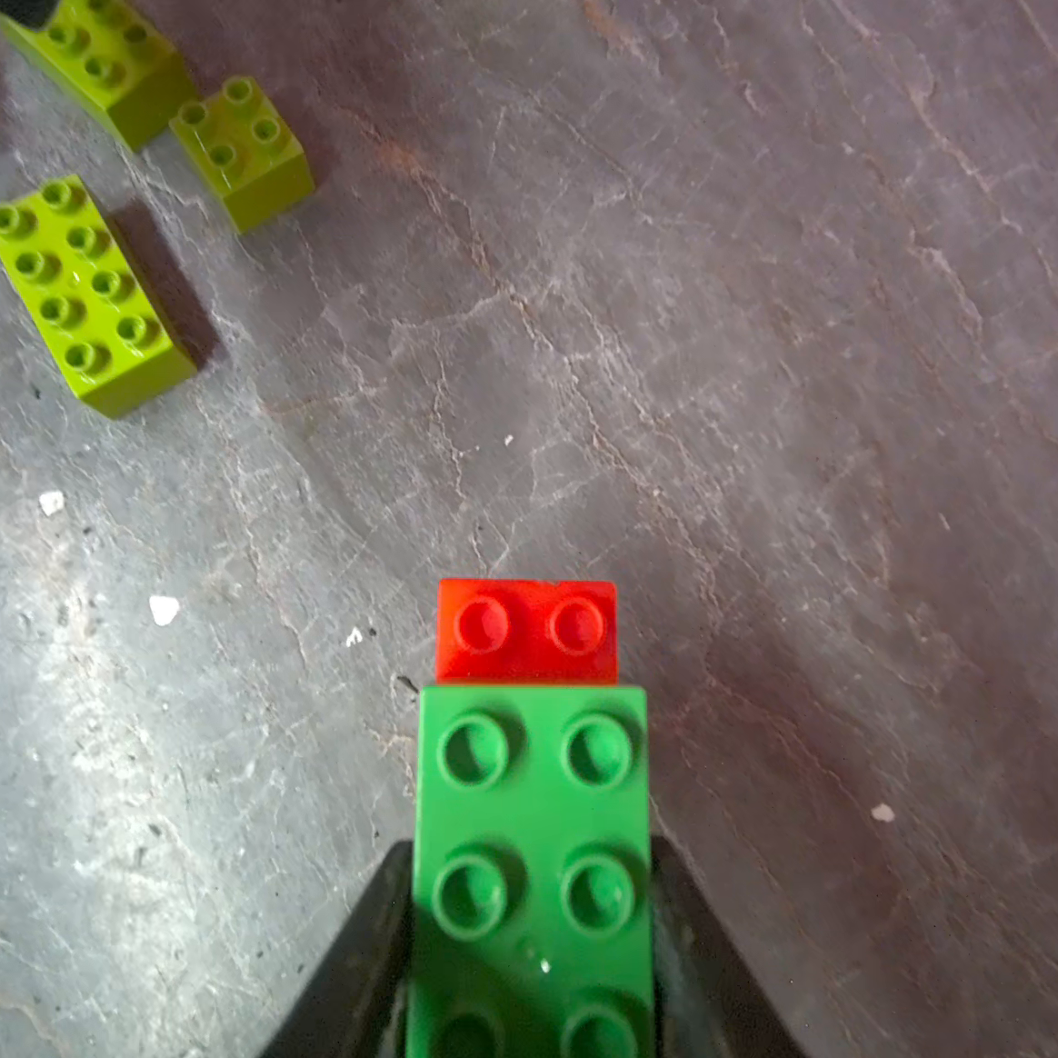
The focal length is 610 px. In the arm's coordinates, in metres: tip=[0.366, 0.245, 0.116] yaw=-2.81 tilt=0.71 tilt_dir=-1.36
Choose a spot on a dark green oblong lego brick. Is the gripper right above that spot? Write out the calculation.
Dark green oblong lego brick: pixel (534, 861)
Going straight down, the gripper lands at: (527, 882)
Error right in the picture ≈ 0.000 m
Error up in the picture ≈ 0.006 m
Picture right, in the arm's axes = (cos(yaw), sin(yaw)) = (cos(-2.81), sin(-2.81)) = (-0.946, -0.326)
Picture up, in the arm's axes = (-sin(yaw), cos(yaw)) = (0.326, -0.946)
Move = error right · picture right + error up · picture up = 0.000 · (-0.946, -0.326) + 0.006 · (0.326, -0.946) = (0.002, -0.006) m
Goal = tip + move = (0.366, 0.245) + (0.002, -0.006) = (0.368, 0.239) m
Distance to move = √(0.002² + (-0.006)²) = 0.006 m
Lined up (within 0.02 m)? 0.006 < 0.02, so yes
